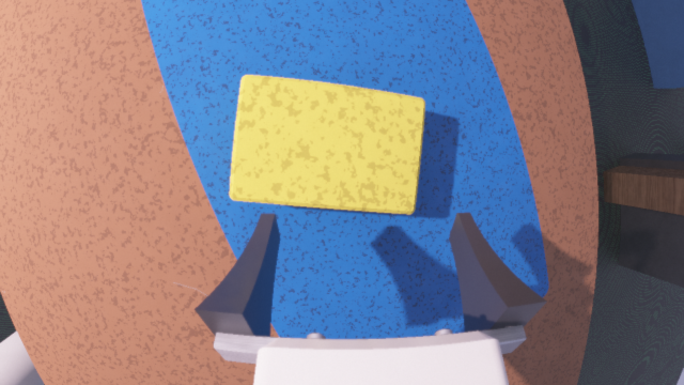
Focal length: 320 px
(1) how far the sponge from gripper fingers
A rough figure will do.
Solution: about 0.05 meters
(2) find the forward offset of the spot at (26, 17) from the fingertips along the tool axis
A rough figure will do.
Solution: about 0.10 meters
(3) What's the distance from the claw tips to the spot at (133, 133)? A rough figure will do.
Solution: about 0.15 meters
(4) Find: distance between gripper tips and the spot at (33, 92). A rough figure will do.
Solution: about 0.25 meters
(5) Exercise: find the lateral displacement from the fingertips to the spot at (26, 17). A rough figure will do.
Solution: left 0.26 meters
